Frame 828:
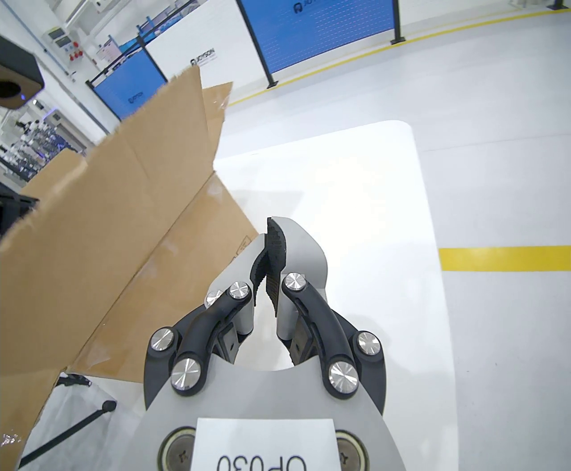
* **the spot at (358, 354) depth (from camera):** 66 millimetres
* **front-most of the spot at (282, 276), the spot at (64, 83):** The spot at (282, 276)
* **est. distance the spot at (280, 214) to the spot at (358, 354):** 347 millimetres
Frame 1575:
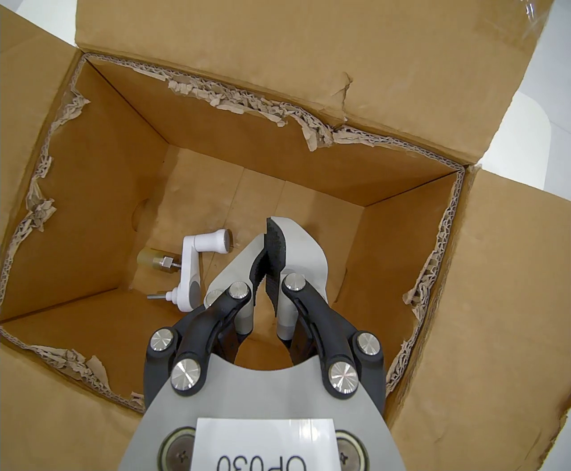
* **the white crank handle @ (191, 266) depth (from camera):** 270 millimetres
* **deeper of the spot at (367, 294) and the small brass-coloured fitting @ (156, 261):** The small brass-coloured fitting @ (156, 261)
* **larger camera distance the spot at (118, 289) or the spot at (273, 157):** The spot at (118, 289)
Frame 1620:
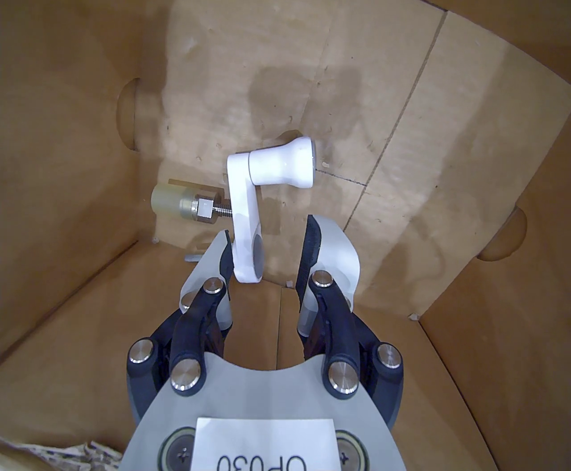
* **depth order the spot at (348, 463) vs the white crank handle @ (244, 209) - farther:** The white crank handle @ (244, 209)
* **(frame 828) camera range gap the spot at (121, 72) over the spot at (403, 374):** 2653 millimetres
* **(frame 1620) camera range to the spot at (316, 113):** 139 millimetres
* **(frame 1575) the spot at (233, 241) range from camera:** 297 millimetres
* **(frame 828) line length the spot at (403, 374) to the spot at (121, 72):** 4204 millimetres
